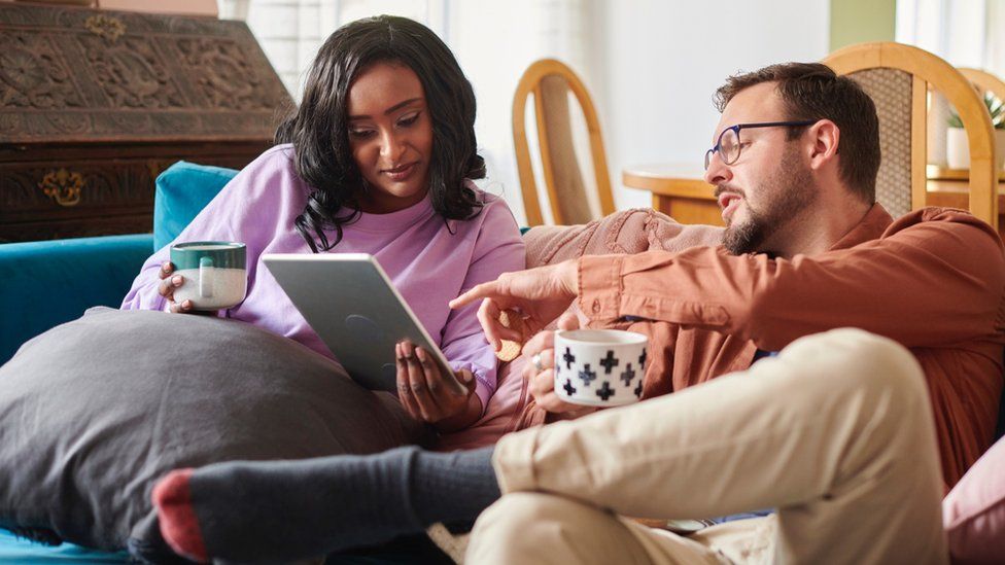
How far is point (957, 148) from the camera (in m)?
2.846
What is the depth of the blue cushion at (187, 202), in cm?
218.9
